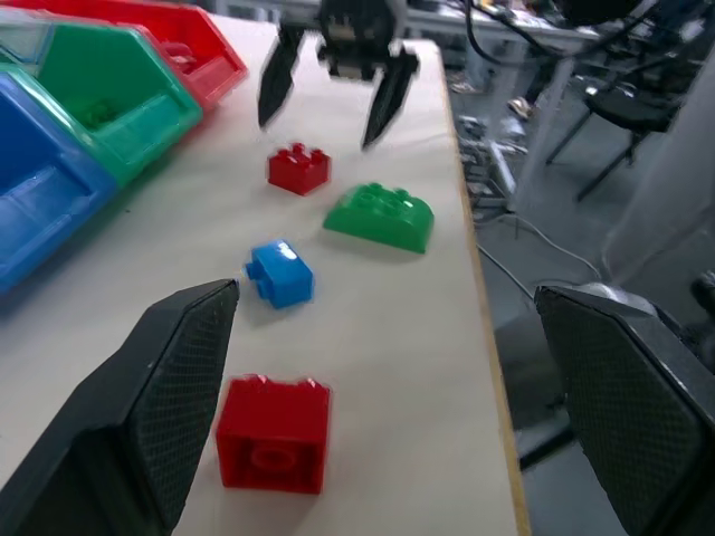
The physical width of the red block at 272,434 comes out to 3 centimetres.
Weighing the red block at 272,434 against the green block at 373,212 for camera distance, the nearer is the red block.
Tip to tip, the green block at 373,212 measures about 6 centimetres.
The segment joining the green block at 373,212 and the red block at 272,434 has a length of 16 centimetres.
